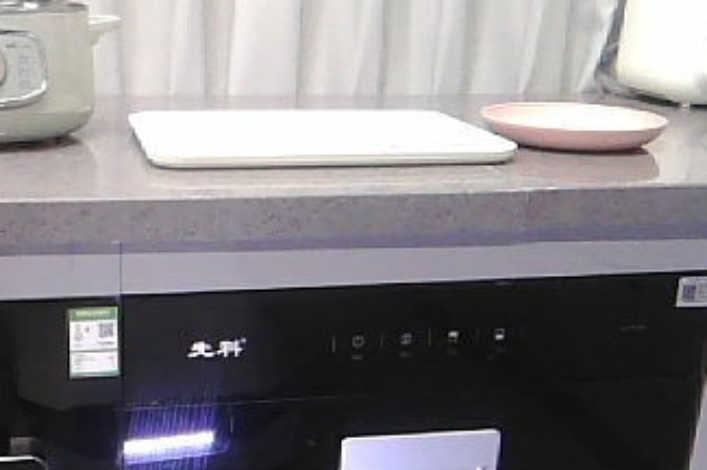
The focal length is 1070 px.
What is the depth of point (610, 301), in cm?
104.6
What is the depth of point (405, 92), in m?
1.601
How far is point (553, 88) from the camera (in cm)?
162.8
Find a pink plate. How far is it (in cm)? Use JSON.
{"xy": [540, 125], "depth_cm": 114.0}
